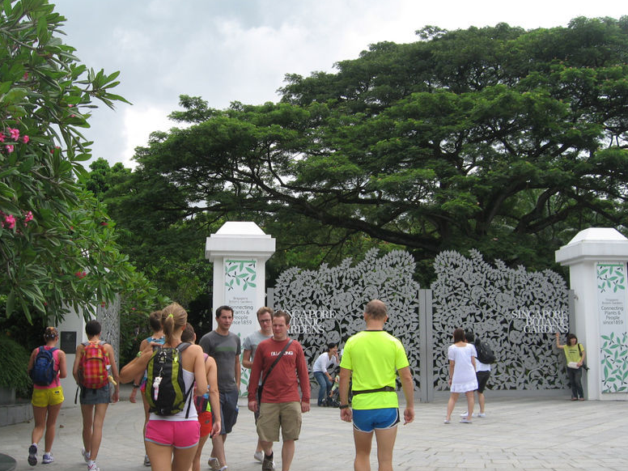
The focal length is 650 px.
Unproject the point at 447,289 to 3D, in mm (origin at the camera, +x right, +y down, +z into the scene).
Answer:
(2587, 1047, 12672)

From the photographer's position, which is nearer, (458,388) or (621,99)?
(458,388)

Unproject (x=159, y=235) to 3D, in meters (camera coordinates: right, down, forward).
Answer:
(-4.39, -0.01, 18.40)

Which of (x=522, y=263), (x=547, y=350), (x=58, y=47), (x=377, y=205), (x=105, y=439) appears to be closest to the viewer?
(x=58, y=47)

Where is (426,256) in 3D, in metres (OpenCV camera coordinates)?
(3.45, 0.66, 19.95)

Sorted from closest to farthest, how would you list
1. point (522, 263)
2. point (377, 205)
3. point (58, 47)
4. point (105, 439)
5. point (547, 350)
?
point (58, 47), point (105, 439), point (547, 350), point (522, 263), point (377, 205)

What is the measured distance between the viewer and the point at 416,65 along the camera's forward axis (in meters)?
20.4

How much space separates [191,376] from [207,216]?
1572cm

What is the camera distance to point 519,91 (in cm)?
1758

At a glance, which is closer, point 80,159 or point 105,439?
point 80,159

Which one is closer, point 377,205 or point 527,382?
point 527,382

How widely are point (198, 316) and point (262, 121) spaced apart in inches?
311

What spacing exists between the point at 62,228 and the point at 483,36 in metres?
17.0

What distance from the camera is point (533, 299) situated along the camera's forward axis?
42.8ft

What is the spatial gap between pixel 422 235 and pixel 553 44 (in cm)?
654

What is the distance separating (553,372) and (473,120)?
22.9 feet

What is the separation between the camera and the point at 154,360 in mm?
4212

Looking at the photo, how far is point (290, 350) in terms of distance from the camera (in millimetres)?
6044

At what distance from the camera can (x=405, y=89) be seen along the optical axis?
20.5m

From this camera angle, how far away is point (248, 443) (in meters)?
7.97

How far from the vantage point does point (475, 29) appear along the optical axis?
20658mm

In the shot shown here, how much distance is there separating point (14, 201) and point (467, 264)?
31.0ft

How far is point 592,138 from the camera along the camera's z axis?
55.6 ft
